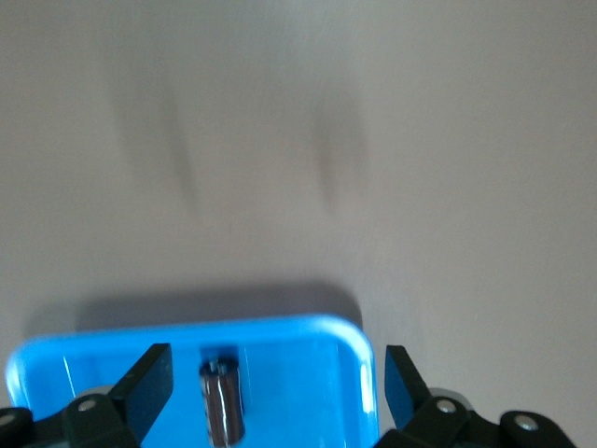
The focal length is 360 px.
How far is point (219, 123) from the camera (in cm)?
24.4
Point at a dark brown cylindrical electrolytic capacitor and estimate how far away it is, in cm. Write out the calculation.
Pixel: (218, 373)
Edge pixels: (205, 404), (239, 401)
Size in pixels = √((239 − 205)² + (404 − 401)²) = 34 px
Real size ≈ 2.4 cm
Depth = focal length × real size / size in pixels = 360 × 2.4 / 34 = 25.4 cm
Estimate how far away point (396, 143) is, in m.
0.245
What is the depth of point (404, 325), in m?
0.274
